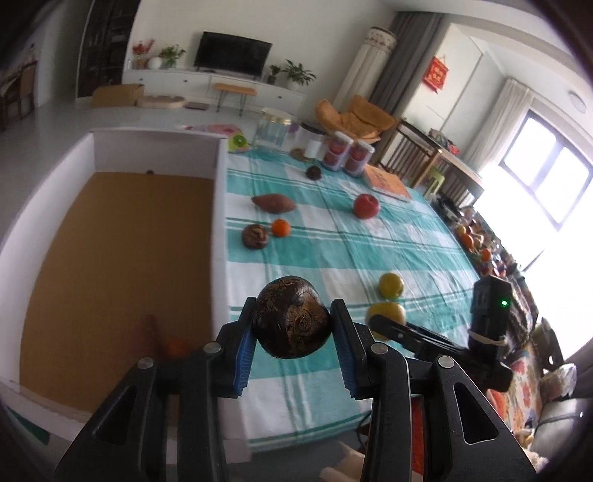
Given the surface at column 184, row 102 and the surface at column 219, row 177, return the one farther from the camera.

surface at column 184, row 102

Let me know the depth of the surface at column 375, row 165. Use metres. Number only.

2.437

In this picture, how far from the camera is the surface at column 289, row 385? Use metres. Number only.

0.245

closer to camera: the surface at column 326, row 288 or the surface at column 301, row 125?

surface at column 326, row 288

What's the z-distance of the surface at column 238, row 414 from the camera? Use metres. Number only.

0.129

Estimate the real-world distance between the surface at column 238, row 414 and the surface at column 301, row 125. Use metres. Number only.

0.681

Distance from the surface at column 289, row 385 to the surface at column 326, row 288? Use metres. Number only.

0.175

